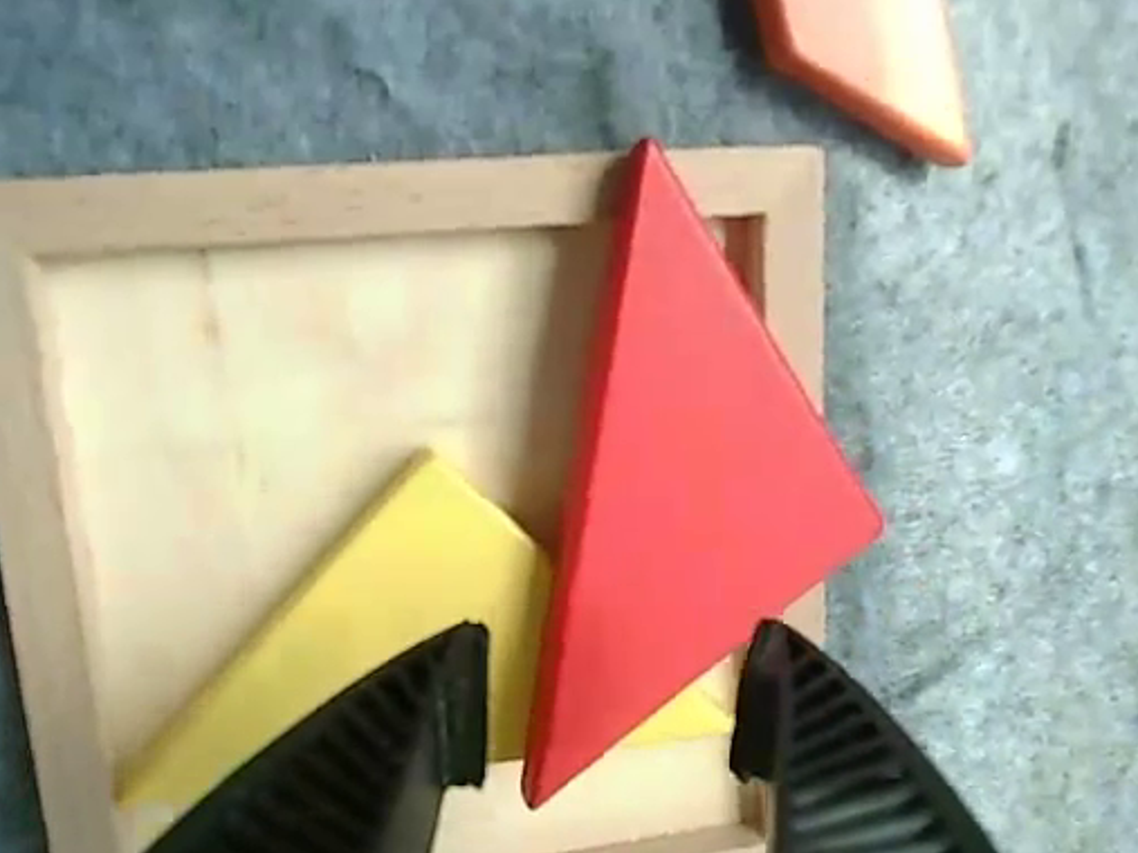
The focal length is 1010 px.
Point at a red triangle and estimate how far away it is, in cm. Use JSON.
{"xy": [719, 501], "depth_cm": 14.9}
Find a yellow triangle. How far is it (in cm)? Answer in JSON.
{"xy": [434, 557], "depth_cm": 14.8}
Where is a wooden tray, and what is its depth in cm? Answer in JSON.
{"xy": [209, 355], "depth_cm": 14.4}
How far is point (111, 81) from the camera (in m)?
0.137
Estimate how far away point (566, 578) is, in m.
0.149
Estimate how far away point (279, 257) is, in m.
0.142
